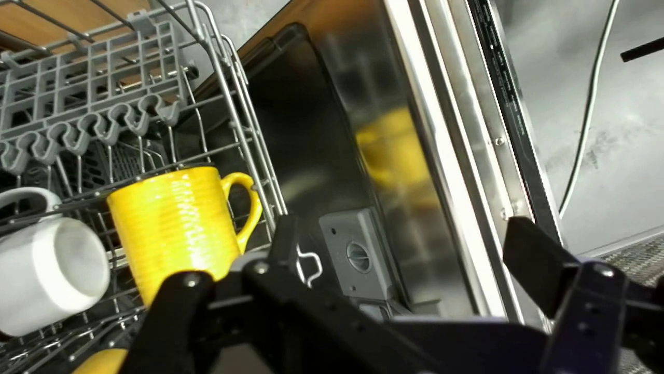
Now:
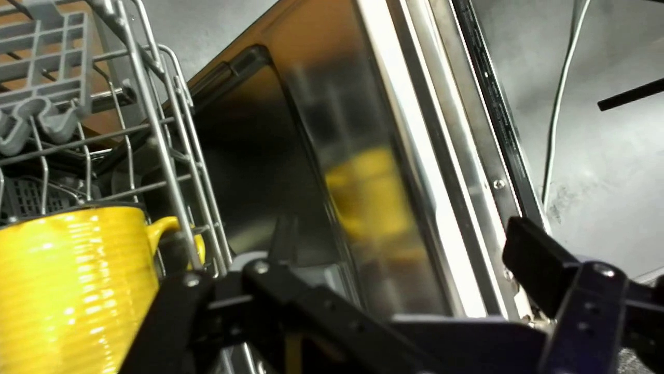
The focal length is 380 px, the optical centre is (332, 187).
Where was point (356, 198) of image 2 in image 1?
[382, 152]
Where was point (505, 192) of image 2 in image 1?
[504, 147]
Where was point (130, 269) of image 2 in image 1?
[213, 213]
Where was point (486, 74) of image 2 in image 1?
[492, 45]
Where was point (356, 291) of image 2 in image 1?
[384, 231]
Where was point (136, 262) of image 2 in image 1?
[216, 207]
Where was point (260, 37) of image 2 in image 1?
[298, 16]
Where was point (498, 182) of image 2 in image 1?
[499, 139]
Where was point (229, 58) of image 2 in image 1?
[272, 34]
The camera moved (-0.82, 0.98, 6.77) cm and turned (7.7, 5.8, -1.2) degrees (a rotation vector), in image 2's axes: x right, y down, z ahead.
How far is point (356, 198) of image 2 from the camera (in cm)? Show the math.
Same point in image 1: (382, 152)
Lens distortion: small
Corrected for the turn = (382, 152) rotated by (-7.7, -5.8, 1.2) degrees = (343, 204)
Shift in x = 343 - 356 = -13 px
Pixels from centre = 343 - 332 = 11 px
Depth = (focal length * move right - pixels from centre * move ahead) / shift = (380 * (-0.82) - 11 * 6.77) / (-13) = (-311.6 - 74.47) / (-13) = -386.07 / (-13) = 29.7 cm
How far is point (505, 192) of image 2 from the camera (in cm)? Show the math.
Same point in image 1: (504, 147)
Lens distortion: small
Corrected for the turn = (504, 147) rotated by (-7.7, -5.8, 1.2) degrees = (459, 202)
Shift in x = 459 - 505 = -46 px
Pixels from centre = 459 - 332 = 127 px
Depth = (focal length * move right - pixels from centre * move ahead) / shift = (380 * (-0.82) - 127 * 6.77) / (-46) = (-311.6 - 859.79) / (-46) = -1171.39 / (-46) = 25.5 cm
